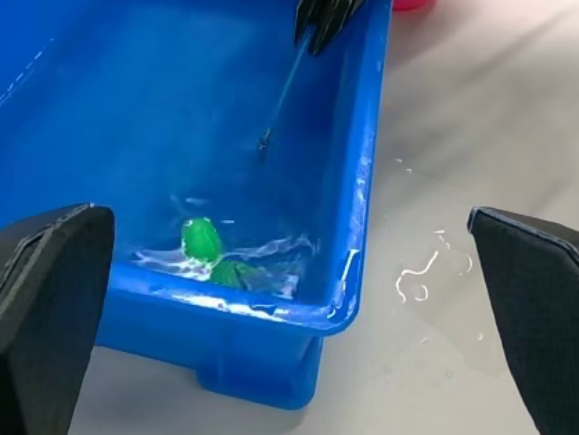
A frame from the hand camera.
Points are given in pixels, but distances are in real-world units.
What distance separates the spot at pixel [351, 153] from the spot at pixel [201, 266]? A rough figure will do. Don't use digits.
eight centimetres

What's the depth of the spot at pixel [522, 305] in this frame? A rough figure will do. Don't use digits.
nine centimetres

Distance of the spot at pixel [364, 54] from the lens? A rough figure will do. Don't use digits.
twenty-five centimetres

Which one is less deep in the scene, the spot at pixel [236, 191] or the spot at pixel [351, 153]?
the spot at pixel [351, 153]

